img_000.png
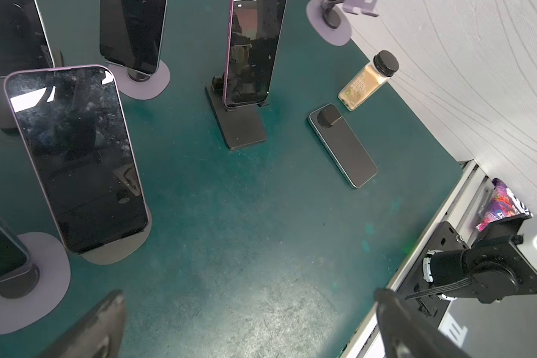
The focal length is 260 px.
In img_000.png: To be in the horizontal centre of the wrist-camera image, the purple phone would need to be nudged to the right.
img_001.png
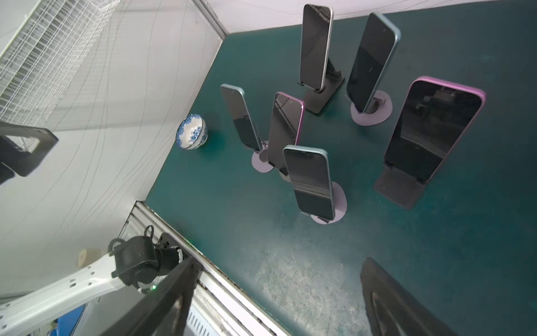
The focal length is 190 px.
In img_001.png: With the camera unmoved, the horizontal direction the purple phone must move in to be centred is left.
